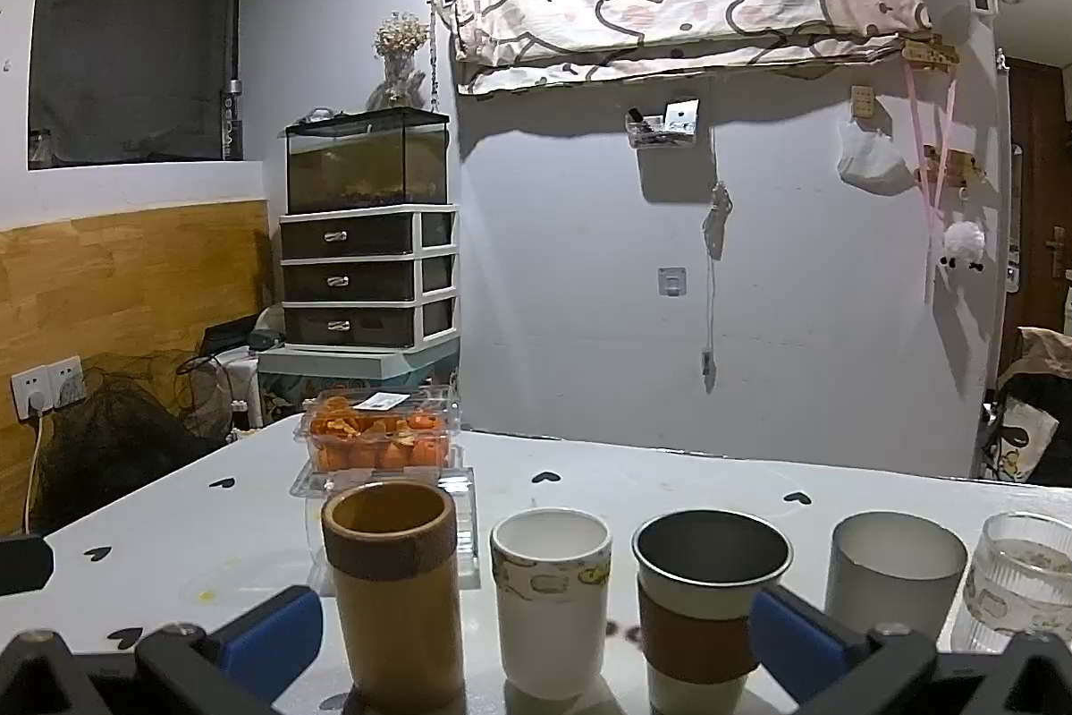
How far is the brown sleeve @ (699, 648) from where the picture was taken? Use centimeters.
about 31.7 centimeters
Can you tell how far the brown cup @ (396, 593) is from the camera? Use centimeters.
about 32.4 centimeters
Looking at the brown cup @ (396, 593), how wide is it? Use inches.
about 2.6 inches
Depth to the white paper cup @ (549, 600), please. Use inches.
about 13.1 inches
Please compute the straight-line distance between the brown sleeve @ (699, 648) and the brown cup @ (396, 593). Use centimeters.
about 15.6 centimeters
